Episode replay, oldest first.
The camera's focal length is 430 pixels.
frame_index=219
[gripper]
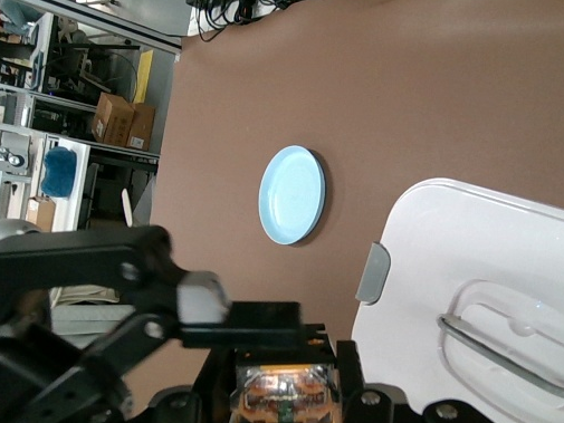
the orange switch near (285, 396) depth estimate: 0.141 m
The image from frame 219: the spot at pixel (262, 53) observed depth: 0.968 m
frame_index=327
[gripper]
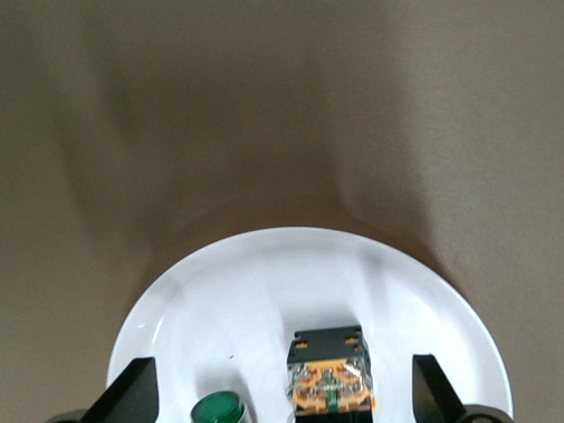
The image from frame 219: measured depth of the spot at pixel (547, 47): 0.478 m
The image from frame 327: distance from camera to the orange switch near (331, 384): 0.178 m
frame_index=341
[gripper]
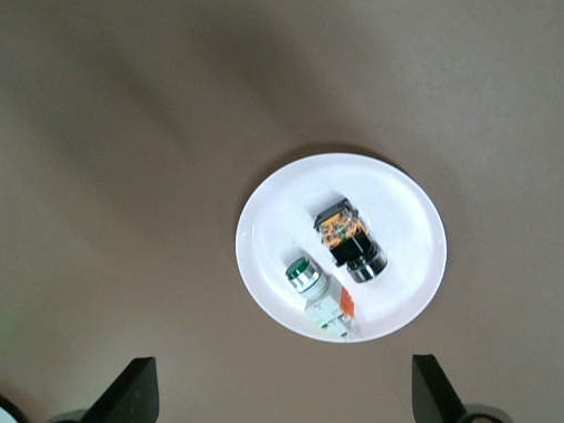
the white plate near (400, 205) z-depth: 0.362 m
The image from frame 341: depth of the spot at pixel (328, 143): 0.359 m
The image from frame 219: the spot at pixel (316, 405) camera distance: 0.142 m
